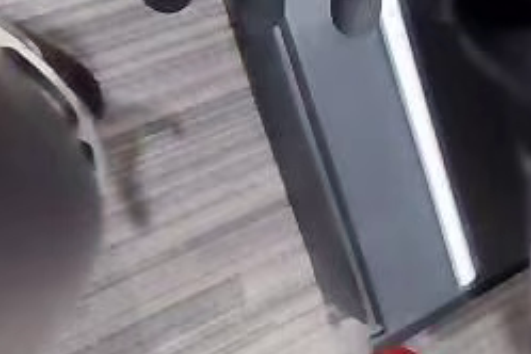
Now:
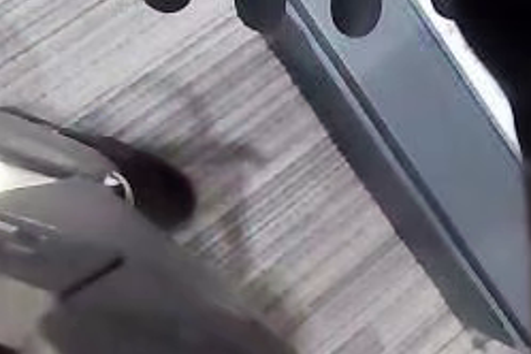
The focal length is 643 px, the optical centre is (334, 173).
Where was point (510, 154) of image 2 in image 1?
[413, 143]
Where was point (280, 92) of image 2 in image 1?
[215, 29]
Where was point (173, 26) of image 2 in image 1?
out of view
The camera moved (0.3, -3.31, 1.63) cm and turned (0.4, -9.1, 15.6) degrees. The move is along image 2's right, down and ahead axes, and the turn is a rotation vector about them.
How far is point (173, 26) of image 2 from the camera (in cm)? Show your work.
Same point in image 1: out of view, so can't triangulate
Depth ≈ 57.6 cm
